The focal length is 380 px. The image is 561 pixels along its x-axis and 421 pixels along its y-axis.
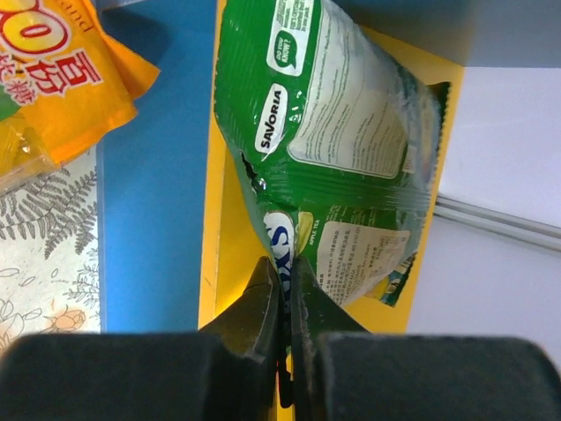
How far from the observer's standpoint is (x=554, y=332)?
0.497m

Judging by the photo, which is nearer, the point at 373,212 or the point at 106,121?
the point at 373,212

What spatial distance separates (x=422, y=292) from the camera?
628 mm

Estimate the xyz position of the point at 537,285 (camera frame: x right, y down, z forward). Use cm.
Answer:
(37.2, 10.8, 53.8)

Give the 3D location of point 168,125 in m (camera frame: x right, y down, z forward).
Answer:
(-0.078, -0.059, 0.269)

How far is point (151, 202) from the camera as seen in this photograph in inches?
10.84

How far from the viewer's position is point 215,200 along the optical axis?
6.12 inches

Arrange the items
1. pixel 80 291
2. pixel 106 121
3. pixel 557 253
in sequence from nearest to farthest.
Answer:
pixel 106 121 < pixel 80 291 < pixel 557 253

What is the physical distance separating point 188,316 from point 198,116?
16.6 centimetres

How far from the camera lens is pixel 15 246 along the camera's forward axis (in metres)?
0.233

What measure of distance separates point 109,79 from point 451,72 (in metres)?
0.213

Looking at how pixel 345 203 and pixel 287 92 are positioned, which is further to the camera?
pixel 345 203

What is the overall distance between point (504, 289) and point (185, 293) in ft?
1.592

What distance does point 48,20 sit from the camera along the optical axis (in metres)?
0.169

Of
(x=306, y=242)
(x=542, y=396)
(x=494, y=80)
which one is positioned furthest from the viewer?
(x=494, y=80)

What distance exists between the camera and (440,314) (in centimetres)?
59.7

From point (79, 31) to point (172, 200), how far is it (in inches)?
5.23

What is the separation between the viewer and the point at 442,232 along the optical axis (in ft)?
2.131

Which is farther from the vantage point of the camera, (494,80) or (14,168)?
(494,80)

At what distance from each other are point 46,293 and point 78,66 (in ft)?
0.503

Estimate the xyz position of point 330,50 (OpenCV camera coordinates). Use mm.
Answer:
(16, -53, 126)

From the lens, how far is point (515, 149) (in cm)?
49.7

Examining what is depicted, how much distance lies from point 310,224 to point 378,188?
1.55 inches
